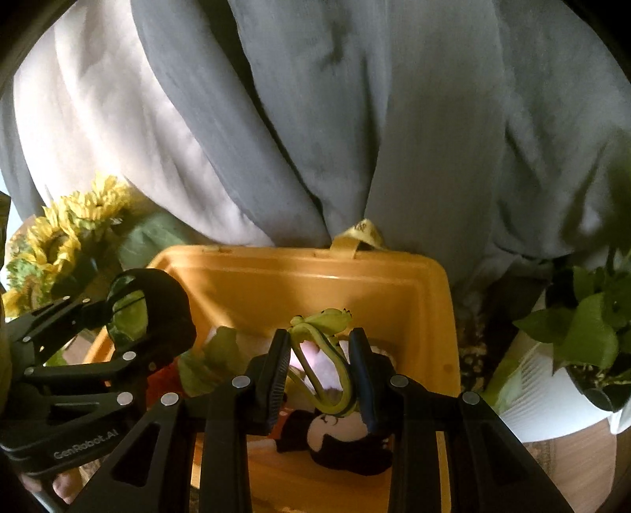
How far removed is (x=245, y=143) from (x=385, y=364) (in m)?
0.181

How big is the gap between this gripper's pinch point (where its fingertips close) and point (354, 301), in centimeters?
9.1

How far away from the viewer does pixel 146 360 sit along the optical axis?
0.088 metres

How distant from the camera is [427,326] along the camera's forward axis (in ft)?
0.497

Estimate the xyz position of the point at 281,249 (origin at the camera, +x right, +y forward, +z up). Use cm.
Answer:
(-3.4, 21.6, 2.0)

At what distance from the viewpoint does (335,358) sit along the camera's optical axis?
102mm

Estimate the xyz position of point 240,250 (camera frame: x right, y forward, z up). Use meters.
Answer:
(-0.075, 0.223, 0.019)

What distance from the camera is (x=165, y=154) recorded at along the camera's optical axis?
0.236 metres

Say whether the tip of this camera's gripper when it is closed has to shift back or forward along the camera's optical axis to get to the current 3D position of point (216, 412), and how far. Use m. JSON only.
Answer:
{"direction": "back", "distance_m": 0.069}

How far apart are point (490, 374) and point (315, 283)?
0.241 metres

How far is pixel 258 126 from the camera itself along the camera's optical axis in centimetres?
15.9

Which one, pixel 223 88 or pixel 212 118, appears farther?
pixel 212 118

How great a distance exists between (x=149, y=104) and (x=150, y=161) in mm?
84

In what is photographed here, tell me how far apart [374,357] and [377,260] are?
109 millimetres

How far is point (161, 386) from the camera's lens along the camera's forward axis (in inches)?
6.81

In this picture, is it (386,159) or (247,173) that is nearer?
(386,159)

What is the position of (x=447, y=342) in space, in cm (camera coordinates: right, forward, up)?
(7.9, 13.1, -4.4)

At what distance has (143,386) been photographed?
76mm

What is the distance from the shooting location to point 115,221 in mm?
212

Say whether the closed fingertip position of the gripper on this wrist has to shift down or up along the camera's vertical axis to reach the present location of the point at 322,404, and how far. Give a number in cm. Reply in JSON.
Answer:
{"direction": "down", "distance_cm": 2.8}

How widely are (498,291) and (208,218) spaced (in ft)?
1.299

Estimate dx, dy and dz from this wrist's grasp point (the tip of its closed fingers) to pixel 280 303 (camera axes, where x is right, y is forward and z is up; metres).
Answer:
(-0.040, 0.111, 0.004)

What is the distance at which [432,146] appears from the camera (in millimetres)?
119

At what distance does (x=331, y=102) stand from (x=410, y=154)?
0.074 metres

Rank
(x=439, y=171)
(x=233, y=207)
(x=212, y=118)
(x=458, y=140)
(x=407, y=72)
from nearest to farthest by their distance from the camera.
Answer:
1. (x=407, y=72)
2. (x=458, y=140)
3. (x=439, y=171)
4. (x=212, y=118)
5. (x=233, y=207)

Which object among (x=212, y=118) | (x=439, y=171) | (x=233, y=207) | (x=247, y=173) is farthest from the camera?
(x=233, y=207)

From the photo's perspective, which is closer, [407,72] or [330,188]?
[407,72]
